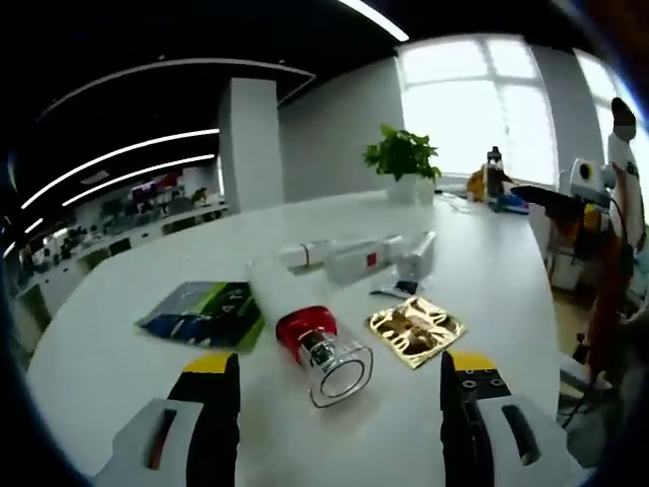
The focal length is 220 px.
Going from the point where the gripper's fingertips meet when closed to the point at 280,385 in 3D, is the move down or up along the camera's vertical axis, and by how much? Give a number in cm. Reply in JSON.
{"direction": "down", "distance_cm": 3.1}

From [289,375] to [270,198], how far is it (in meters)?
3.066

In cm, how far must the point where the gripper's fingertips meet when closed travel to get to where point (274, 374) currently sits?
4.8

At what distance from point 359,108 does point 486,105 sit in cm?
172.1

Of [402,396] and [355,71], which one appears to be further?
[355,71]

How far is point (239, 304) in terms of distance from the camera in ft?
0.676

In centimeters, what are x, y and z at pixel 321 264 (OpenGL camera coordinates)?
(-1.9, -1.1, -30.3)

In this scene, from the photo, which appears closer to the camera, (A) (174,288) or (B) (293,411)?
(B) (293,411)

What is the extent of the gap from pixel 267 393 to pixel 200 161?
5.747 m

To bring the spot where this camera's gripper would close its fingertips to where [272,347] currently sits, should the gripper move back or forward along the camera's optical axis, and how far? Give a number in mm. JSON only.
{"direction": "forward", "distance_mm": 26}

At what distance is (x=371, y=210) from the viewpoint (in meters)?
0.726

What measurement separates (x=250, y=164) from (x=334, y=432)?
305.1 centimetres

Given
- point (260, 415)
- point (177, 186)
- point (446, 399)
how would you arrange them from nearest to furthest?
point (446, 399)
point (260, 415)
point (177, 186)

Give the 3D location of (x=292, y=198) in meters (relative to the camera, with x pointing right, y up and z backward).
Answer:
(-0.852, 1.144, -4.117)

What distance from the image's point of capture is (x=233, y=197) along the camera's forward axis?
104.65 inches

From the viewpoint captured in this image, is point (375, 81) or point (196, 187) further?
point (196, 187)

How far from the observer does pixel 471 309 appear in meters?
0.168

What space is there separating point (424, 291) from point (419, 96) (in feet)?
8.994

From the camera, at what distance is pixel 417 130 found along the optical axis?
212.7 centimetres

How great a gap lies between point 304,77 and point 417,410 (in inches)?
161.11

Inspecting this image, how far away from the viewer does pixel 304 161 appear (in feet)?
11.786

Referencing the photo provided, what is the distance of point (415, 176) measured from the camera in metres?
0.865

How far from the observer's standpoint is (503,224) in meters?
0.473

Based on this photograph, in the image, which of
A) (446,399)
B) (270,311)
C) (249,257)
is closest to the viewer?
(446,399)

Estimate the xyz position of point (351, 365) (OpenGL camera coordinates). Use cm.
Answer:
(0.8, -5.7, -10.3)

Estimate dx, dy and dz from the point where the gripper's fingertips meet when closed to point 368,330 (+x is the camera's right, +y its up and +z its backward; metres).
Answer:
(0.029, -0.009, -0.040)

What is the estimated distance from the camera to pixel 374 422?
8.8 cm
